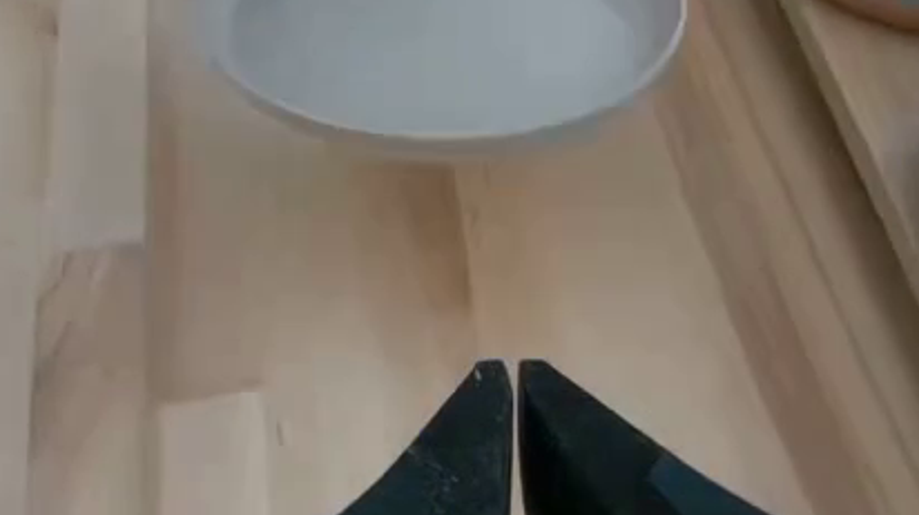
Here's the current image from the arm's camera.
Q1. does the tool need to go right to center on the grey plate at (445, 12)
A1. No

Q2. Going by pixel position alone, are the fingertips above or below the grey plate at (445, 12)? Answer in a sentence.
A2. In the 2D image, the fingertips are below the grey plate at (445, 12).

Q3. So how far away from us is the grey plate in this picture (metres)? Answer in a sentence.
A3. Relative to the camera, the grey plate sits at a depth of 0.289 m.

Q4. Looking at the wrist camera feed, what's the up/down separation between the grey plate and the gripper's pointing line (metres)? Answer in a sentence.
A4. Viewed through the wrist-mounted camera, the grey plate is displaced vertically from the gripper's boresight by 0.048 m up.

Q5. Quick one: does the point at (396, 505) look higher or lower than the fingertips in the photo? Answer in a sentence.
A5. In the photo, the point at (396, 505) appears lower than the fingertips.

